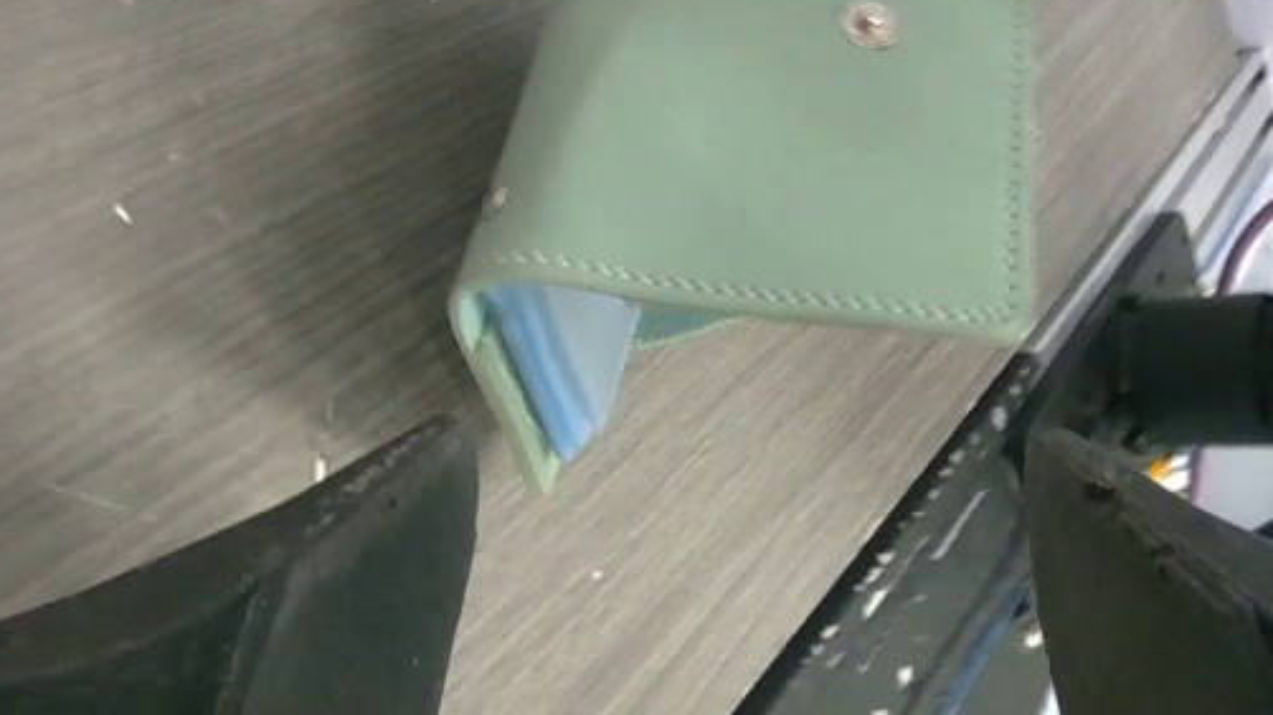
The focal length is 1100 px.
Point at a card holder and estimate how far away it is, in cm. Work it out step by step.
Pixel: (769, 145)
Edges: (512, 122), (1034, 297)
Apparent size = sqrt((1034 - 512)**2 + (297 - 122)**2) = 551 px
Actual size ~ 7.8 cm
Depth = focal length * actual size / apparent size = 1100 * 7.8 / 551 = 15.6 cm
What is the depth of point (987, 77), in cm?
16.7
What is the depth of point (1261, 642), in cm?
7.8
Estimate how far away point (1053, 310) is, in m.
0.44
